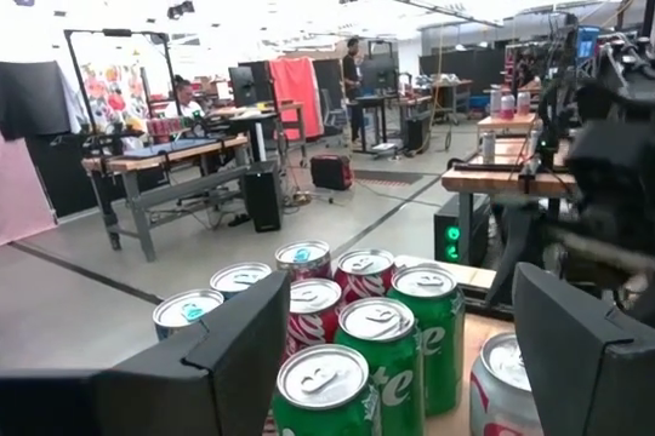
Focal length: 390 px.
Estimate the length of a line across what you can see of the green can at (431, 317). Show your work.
Physical size ≈ 12.7 cm
Edge pixels: (415, 267), (459, 401)
Apparent size = √((459 − 415)² + (401 − 267)²) = 141 px
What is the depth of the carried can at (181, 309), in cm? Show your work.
Physical size ≈ 4.9 cm
Edge pixels: (156, 324), (215, 291)
Apparent size = √((215 − 156)² + (324 − 291)²) = 68 px
Depth = focal length × physical size ÷ apparent size = 390 × 4.9 ÷ 68 = 28.1 cm
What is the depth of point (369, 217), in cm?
380.4
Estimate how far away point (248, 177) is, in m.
3.63
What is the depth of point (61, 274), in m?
3.14
